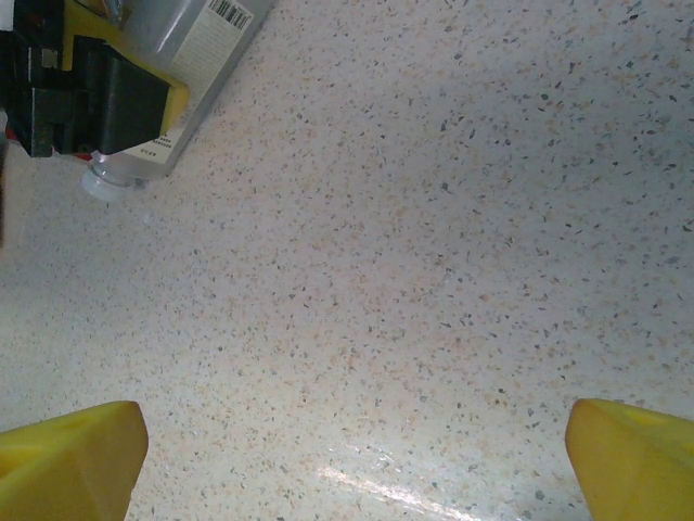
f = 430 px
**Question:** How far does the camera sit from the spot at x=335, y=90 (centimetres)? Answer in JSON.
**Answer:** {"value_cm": 25.5}

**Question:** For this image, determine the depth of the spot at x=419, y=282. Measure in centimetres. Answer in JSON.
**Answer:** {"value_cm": 21.5}

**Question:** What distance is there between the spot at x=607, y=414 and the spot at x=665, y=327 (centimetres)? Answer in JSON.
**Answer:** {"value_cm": 10.6}

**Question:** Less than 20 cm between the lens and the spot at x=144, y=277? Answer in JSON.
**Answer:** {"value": false}

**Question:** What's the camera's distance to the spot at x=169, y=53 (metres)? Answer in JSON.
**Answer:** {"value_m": 0.269}

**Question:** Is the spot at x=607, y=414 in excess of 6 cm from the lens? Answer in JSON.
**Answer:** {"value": true}

